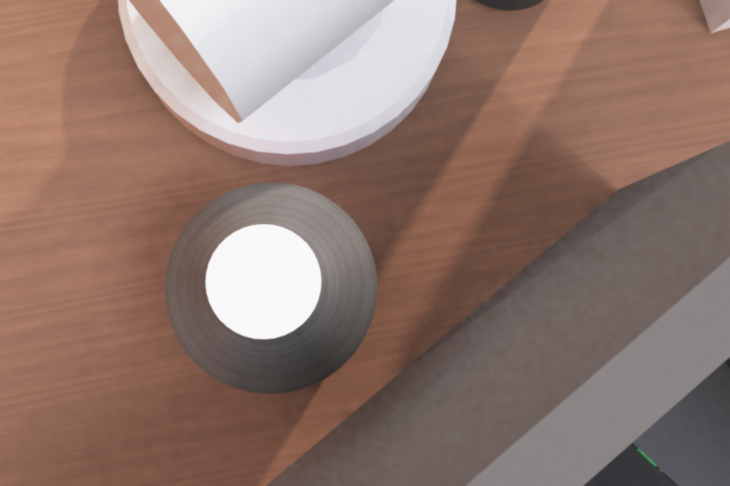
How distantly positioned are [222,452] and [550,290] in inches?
6.42

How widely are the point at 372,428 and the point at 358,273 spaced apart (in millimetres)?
55

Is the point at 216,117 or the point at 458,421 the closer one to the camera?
the point at 458,421

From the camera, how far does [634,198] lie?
0.325m

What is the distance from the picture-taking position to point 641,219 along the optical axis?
0.273m

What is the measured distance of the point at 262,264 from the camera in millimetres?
241

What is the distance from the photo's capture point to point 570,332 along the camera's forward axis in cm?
20.6

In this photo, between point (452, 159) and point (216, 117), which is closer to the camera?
point (216, 117)

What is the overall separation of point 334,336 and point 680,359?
127mm

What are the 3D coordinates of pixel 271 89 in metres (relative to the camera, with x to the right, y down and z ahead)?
(-0.026, -0.043, 0.256)

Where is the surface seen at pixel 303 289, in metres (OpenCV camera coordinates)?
(-0.016, 0.012, 0.241)

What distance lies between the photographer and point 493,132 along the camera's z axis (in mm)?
389

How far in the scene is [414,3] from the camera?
0.356 m

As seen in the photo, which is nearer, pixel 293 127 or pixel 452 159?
pixel 293 127

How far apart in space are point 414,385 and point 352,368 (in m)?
0.068

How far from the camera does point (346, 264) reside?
0.272m

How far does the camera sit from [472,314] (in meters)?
0.373

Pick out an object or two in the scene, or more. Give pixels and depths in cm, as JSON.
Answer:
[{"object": "bottle", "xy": [271, 288], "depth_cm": 24.1}]
